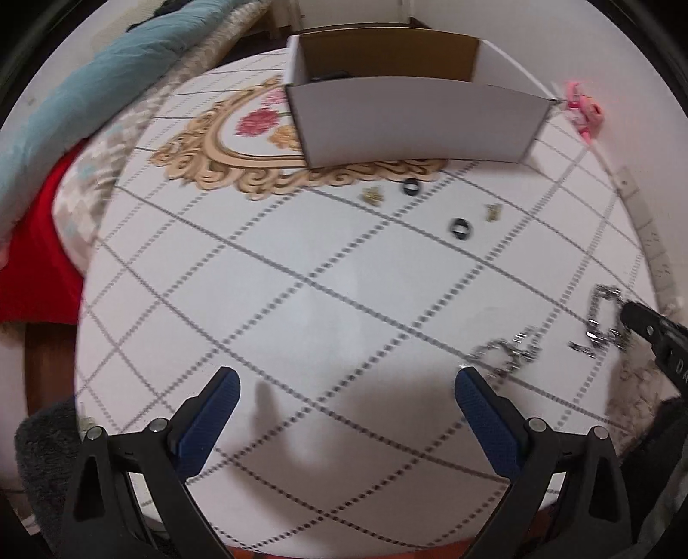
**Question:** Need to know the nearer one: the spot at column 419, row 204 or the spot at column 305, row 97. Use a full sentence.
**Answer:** In the depth comparison of the spot at column 419, row 204 and the spot at column 305, row 97, the closer one is the spot at column 305, row 97.

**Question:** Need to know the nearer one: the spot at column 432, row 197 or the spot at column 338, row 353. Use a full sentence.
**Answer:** In the depth comparison of the spot at column 432, row 197 and the spot at column 338, row 353, the closer one is the spot at column 338, row 353.

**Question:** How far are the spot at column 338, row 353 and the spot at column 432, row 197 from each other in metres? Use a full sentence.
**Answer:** The distance of the spot at column 338, row 353 from the spot at column 432, row 197 is about 0.116 m.

